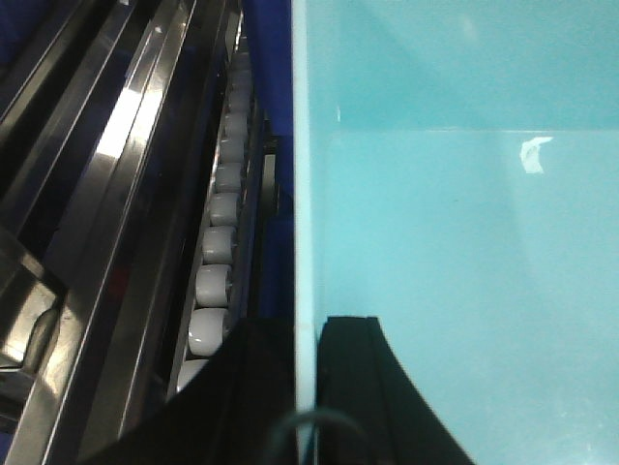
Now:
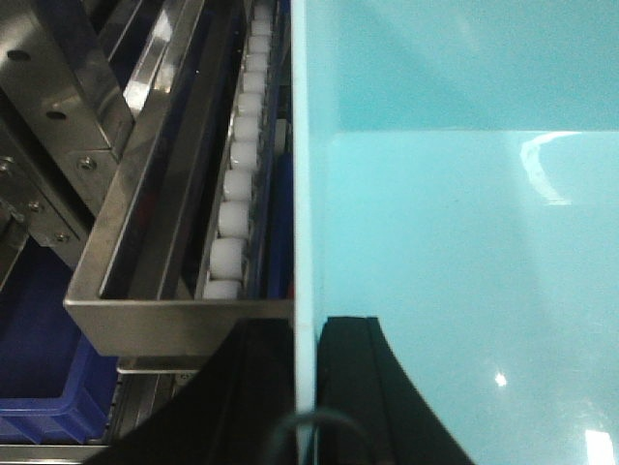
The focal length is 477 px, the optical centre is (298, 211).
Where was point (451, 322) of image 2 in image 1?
[446, 315]
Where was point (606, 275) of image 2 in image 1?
[601, 269]
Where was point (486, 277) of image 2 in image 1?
[481, 271]
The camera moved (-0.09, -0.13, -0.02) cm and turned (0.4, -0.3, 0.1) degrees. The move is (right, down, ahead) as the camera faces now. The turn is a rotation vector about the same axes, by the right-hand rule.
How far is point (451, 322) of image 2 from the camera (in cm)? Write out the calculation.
Match in image 1: (446, 315)
Lens distortion: small
With the camera's turn undone = (446, 315) rotated by (-0.4, 0.3, -0.1) degrees = (449, 318)
Shift in y = 318 - 322 = -4 px, too small to triangulate
Depth by eye ≈ 19.3 cm
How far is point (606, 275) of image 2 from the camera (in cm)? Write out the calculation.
Match in image 1: (601, 269)
Lens distortion: small
With the camera's turn undone = (601, 269) rotated by (-0.4, 0.3, -0.1) degrees = (605, 272)
Shift in y = 272 - 275 = -3 px, too small to triangulate
Depth by eye ≈ 20.0 cm
